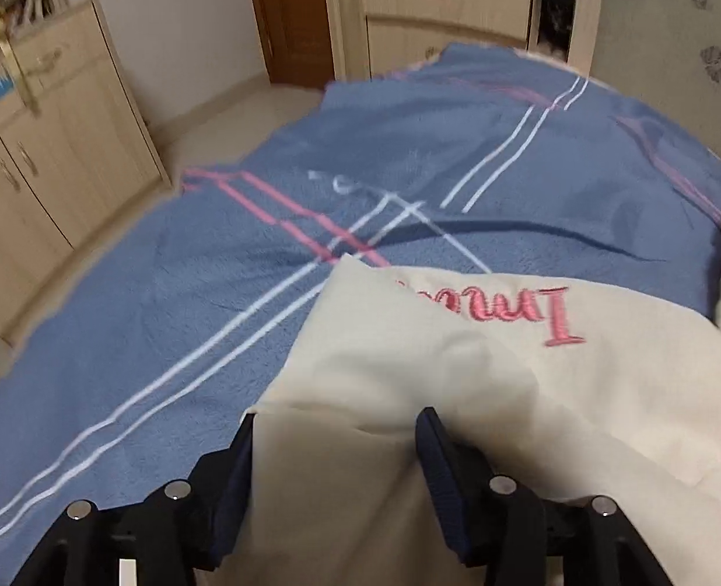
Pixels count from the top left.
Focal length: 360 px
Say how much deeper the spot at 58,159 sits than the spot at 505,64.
About 30.3cm
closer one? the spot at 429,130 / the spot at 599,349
The spot at 599,349
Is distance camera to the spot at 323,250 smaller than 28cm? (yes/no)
Yes
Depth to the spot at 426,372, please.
About 11.1cm
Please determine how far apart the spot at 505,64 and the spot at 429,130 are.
About 26.7cm
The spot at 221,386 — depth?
About 13.2cm
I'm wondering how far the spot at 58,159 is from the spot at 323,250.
About 104.6cm
